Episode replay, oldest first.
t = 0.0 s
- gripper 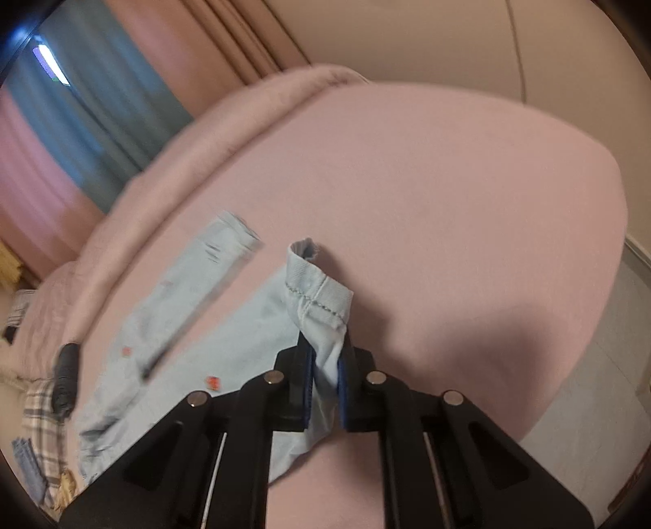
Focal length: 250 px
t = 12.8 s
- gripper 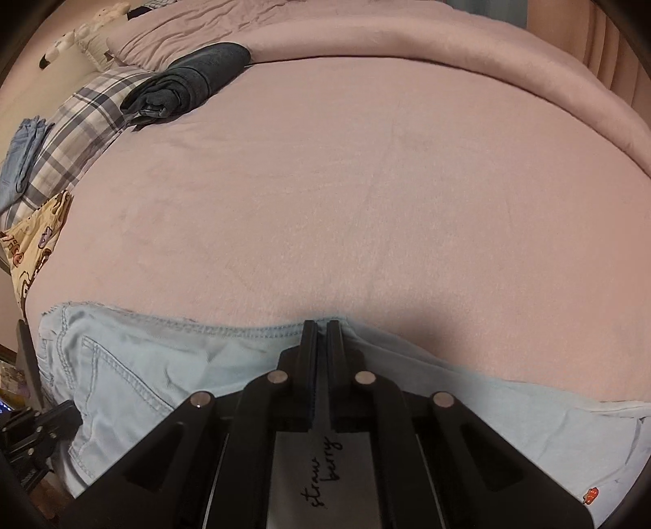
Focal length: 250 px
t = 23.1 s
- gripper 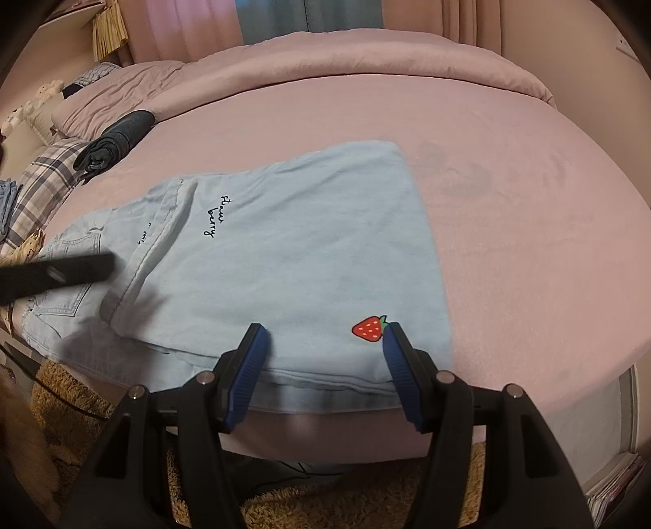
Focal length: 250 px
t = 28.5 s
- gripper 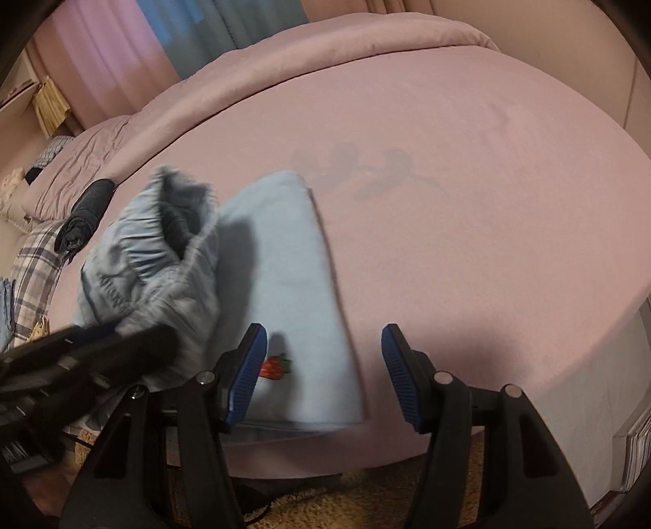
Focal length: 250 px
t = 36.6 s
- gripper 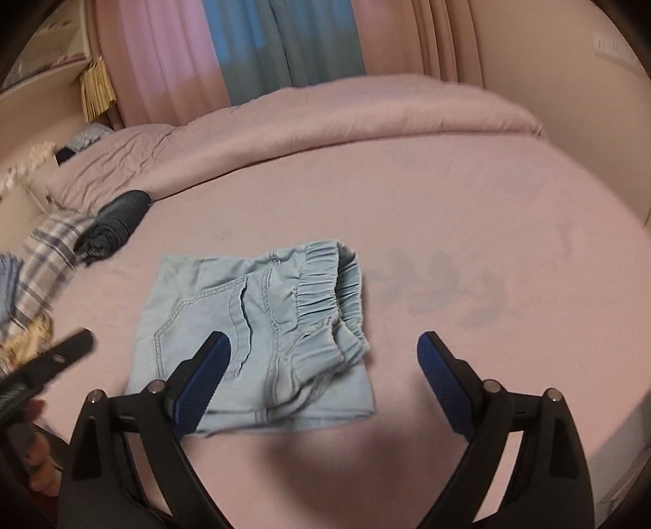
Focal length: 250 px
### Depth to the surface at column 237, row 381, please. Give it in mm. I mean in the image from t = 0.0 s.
169 mm.

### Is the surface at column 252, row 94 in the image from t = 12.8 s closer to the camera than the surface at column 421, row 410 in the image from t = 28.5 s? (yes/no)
No.

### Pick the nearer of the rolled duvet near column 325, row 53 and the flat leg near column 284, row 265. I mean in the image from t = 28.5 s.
The flat leg.

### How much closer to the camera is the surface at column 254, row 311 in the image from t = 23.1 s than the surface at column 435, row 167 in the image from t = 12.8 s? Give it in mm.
33 mm.

